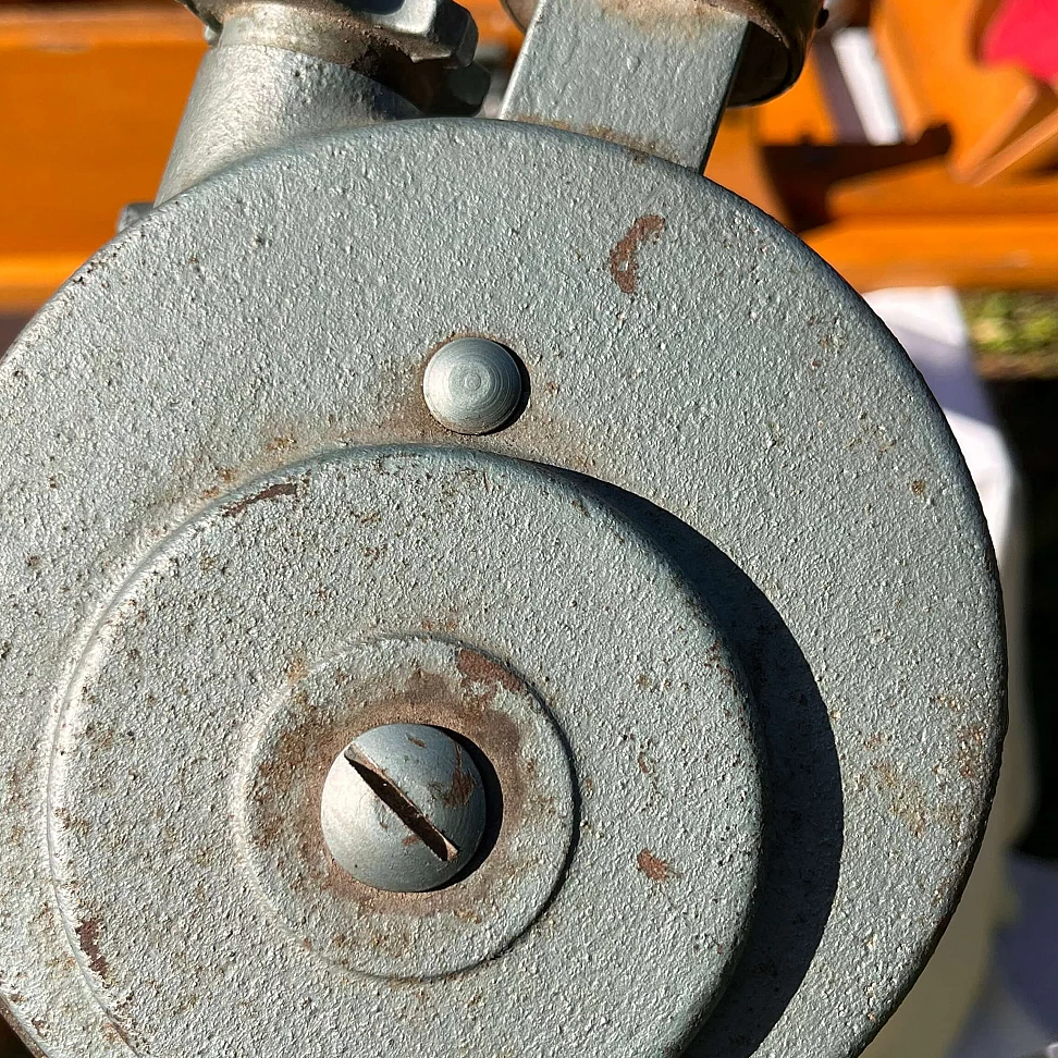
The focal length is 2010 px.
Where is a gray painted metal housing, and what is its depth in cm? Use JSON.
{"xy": [486, 602], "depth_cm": 23.2}
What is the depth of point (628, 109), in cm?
24.9
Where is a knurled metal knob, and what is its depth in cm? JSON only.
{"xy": [335, 16], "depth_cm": 25.8}
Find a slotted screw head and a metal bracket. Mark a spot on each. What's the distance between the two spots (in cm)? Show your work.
Slotted screw head: at (404, 808), depth ≈ 22.5 cm
Metal bracket: at (627, 58), depth ≈ 25.1 cm
Difference in the image plane ≈ 9.4 cm
Depth difference = 25.1 - 22.5 = 2.6 cm
Total distance = √(difference in the image plane² + depth difference²) = √(9.4² + 2.6²) = 9.8 cm
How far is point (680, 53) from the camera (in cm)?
25.1
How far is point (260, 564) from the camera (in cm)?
23.1
